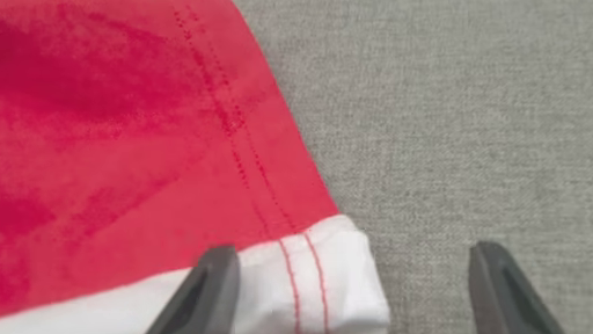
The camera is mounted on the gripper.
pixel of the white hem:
(324, 293)
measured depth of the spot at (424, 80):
159mm
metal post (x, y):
not in view
